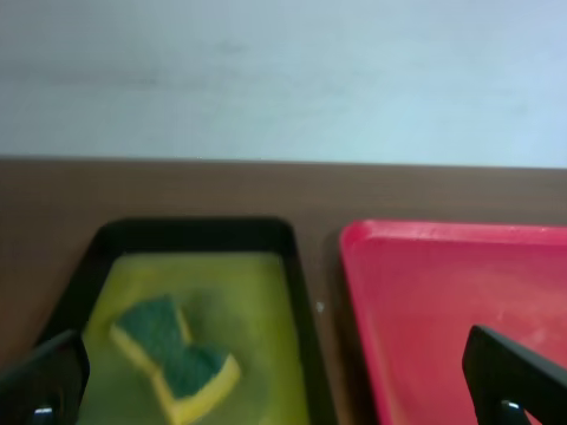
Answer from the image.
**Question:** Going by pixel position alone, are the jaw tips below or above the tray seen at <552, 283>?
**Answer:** In the 2D image, the jaw tips are below the tray seen at <552, 283>.

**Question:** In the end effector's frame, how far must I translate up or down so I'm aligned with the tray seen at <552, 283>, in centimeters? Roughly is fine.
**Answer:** The gripper should go 16 cm down.

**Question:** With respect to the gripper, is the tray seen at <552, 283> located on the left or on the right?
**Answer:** Right, as far as I can tell.

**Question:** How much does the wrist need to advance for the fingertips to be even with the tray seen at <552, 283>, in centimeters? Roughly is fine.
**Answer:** 24 cm.

